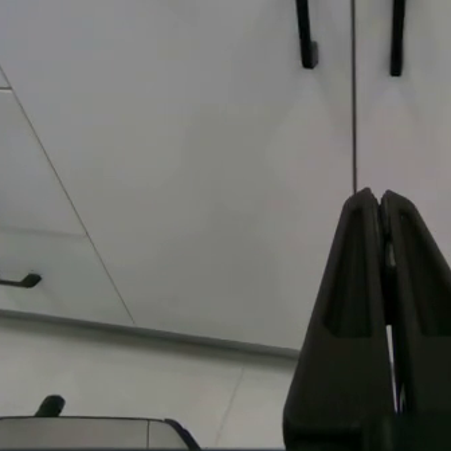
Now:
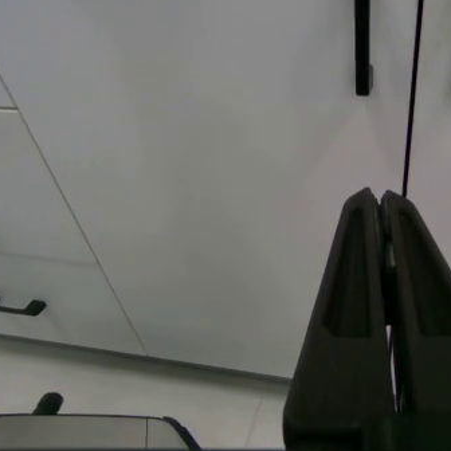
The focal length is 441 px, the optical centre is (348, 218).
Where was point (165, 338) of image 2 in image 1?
[151, 309]
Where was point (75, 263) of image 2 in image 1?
[66, 236]
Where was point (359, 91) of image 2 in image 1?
[304, 65]
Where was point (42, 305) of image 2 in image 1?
[37, 278]
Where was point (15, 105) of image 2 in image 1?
[9, 85]
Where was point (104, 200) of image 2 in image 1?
[89, 173]
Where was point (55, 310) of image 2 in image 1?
[49, 283]
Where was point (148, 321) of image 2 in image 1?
[134, 292]
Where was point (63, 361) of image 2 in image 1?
[58, 336]
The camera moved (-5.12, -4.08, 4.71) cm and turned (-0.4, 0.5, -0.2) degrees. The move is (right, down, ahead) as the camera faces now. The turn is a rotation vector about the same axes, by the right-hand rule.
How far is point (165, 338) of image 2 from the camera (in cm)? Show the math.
Match in image 1: (151, 309)
Lens distortion: small
With the camera's turn undone = (151, 309) rotated by (0.4, -0.5, 0.2) degrees = (146, 305)
Disparity in y = 305 - 338 = -33 px
Pixels from centre = 305 - 218 = 87 px
Depth = (focal length × move down - pixels from centre × move ahead) / disparity = (441 × (-4.08) - 87 × 4.71) / (-33) = (-1799.28 - 409.77) / (-33) = -2209.05 / (-33) = 66.9 cm
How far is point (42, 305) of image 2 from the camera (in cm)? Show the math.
Match in image 1: (37, 278)
Lens distortion: small
With the camera's turn undone = (37, 278) rotated by (0.4, -0.5, 0.2) degrees = (31, 274)
Disparity in y = 274 - 305 = -31 px
Pixels from centre = 274 - 218 = 56 px
Depth = (focal length × move down - pixels from centre × move ahead) / disparity = (441 × (-4.08) - 56 × 4.71) / (-31) = (-1799.28 - 263.76) / (-31) = -2063.04 / (-31) = 66.5 cm
